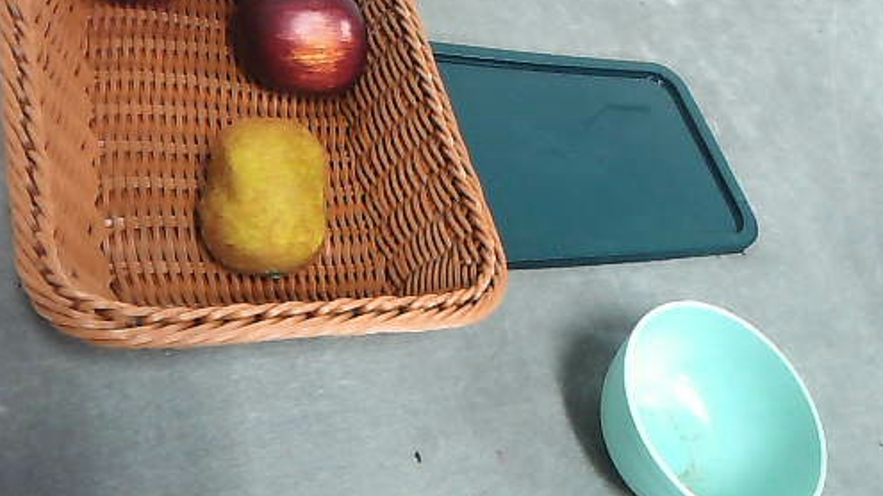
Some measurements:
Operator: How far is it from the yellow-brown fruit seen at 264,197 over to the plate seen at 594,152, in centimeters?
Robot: 27.0 cm
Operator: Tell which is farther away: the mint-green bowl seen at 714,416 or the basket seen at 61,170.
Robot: The mint-green bowl
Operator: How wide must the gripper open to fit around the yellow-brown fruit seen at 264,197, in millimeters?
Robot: 52 mm
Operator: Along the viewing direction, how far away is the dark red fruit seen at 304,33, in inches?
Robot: 15.4 in
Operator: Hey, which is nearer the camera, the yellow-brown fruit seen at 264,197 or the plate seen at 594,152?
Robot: The yellow-brown fruit
